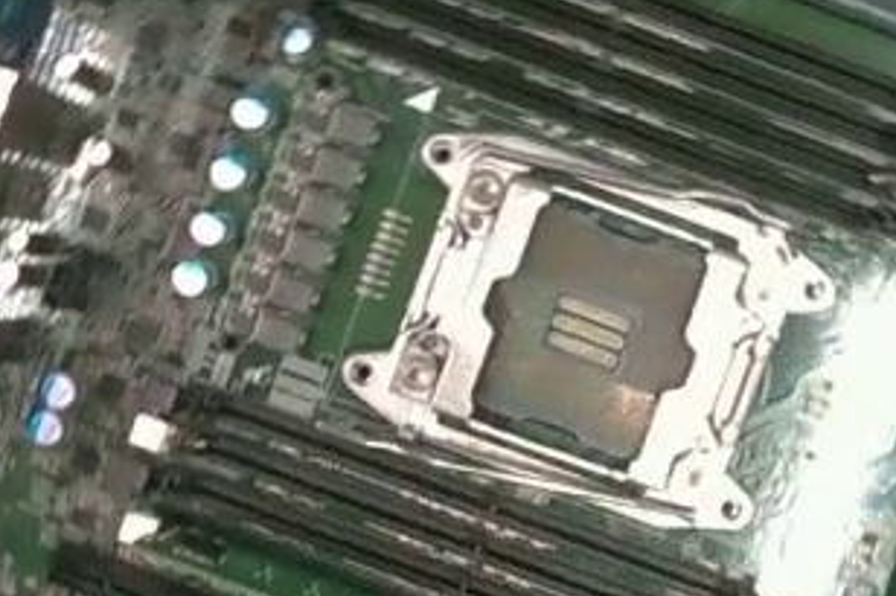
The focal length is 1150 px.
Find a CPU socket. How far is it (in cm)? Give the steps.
Location: (594, 315)
Edge pixels: (541, 489), (635, 180)
Apparent size = √((635 − 541)² + (489 − 180)²) = 323 px
True size ≈ 7.7 cm
Depth = focal length × true size ÷ apparent size = 1150 × 7.7 ÷ 323 = 27.4 cm
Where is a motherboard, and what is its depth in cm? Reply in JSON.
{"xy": [478, 266], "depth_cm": 26.9}
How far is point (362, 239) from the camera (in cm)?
27.6
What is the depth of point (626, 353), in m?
0.273
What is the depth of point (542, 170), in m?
0.273
